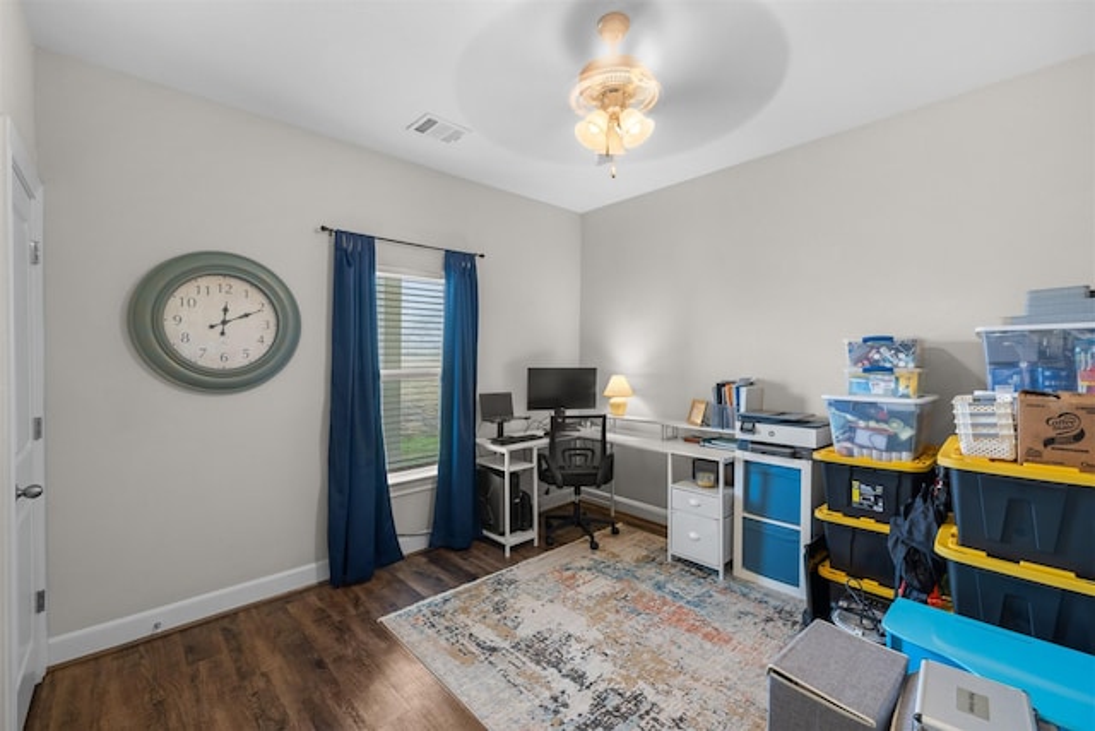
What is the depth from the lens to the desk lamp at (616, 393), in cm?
405.5
